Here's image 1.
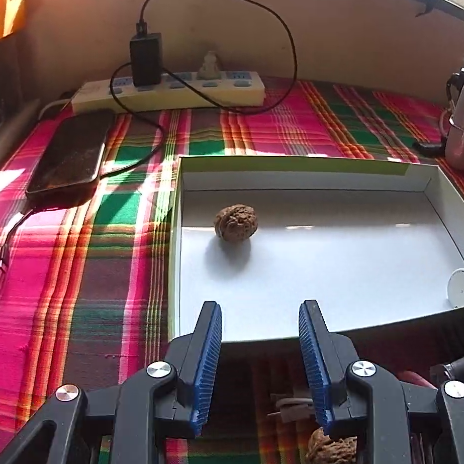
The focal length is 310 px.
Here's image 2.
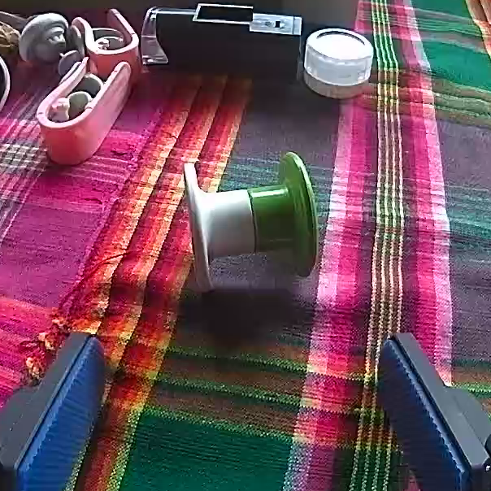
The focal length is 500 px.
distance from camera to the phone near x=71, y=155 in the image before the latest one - 25.9 cm
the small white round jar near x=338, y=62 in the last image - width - 2.8 cm
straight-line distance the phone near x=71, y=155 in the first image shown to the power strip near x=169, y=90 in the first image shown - 15.3 cm
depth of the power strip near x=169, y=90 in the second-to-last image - 34.7 cm
